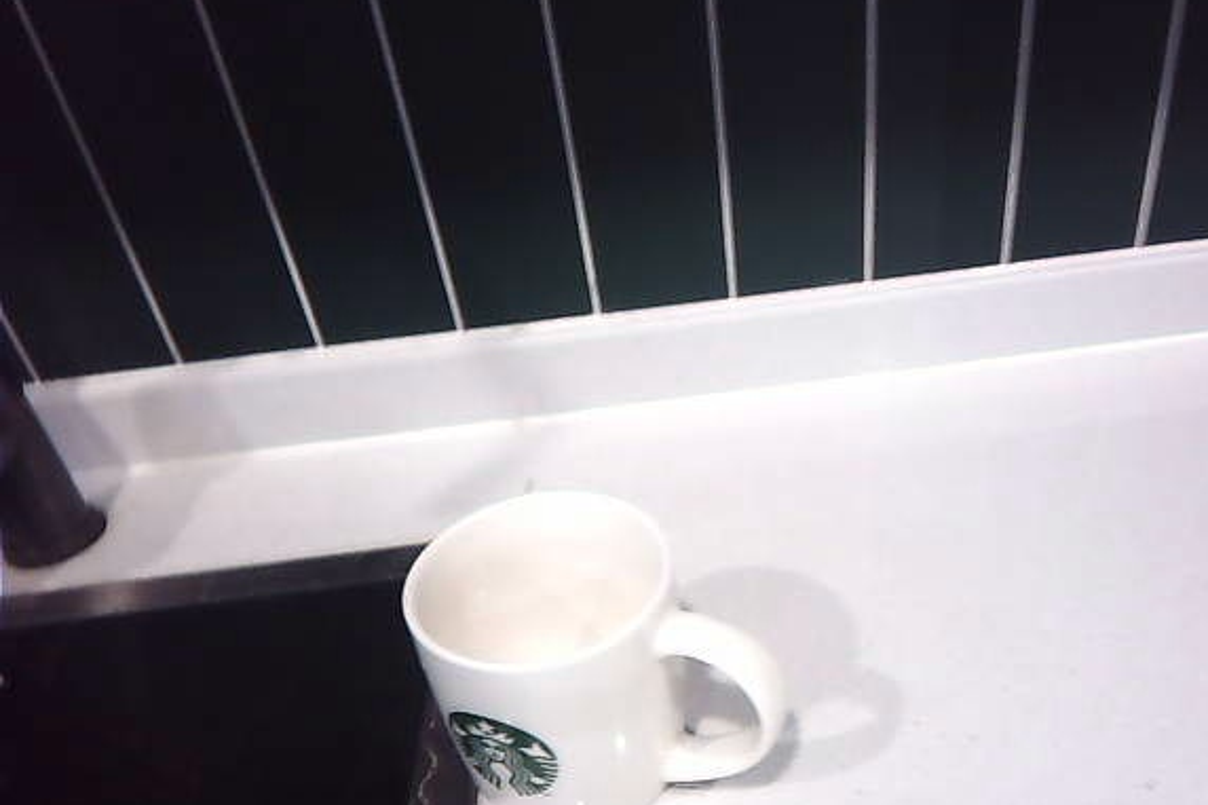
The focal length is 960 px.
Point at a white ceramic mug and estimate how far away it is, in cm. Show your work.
Location: (545, 622)
Opposite edges: (524, 497), (656, 796)
Apparent size = sqrt((656 - 524)^2 + (796 - 497)^2) = 327 px
Actual size ≈ 11.5 cm
Distance from the camera = focal length * actual size / apparent size = 960 * 11.5 / 327 = 33.8 cm
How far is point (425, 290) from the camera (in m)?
0.53
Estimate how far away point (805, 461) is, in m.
0.51
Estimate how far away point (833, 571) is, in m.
0.43
